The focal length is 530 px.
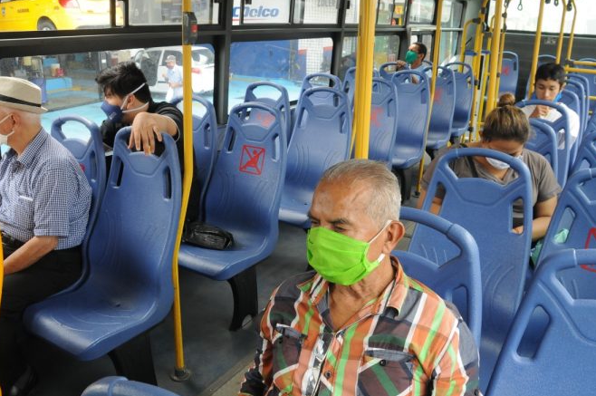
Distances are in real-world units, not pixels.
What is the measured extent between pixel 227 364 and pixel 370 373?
166 cm

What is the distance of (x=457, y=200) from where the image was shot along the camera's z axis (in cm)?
229

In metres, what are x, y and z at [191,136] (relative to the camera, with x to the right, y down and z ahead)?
(-0.47, -0.27, 2.33)

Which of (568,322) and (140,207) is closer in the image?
(568,322)

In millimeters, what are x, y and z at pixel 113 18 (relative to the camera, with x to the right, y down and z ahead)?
(-1293, -1258, 3681)

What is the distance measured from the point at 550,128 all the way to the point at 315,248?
2.51 metres

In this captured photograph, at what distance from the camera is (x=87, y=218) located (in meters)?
2.57

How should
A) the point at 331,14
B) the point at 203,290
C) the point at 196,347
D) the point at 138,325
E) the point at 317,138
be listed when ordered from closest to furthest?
the point at 138,325 → the point at 196,347 → the point at 203,290 → the point at 317,138 → the point at 331,14

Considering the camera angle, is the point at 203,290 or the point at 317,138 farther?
the point at 317,138

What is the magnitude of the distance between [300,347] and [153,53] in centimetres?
347

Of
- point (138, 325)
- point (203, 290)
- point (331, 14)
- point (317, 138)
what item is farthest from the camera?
point (331, 14)

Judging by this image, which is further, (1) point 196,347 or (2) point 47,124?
(2) point 47,124

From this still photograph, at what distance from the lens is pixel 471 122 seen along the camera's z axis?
18.2 feet

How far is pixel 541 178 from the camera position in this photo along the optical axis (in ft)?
8.91

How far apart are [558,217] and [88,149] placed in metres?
2.59

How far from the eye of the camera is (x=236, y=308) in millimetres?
3037

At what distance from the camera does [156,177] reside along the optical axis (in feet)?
7.92

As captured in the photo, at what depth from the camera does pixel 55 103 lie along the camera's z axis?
3.61 meters

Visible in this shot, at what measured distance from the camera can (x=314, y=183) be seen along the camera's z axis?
4099mm

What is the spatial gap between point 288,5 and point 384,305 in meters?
4.89

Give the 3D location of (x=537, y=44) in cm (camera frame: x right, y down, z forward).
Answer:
(216, -138, 481)

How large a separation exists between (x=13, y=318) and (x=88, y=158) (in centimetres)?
123

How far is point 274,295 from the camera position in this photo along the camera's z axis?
1.43 m
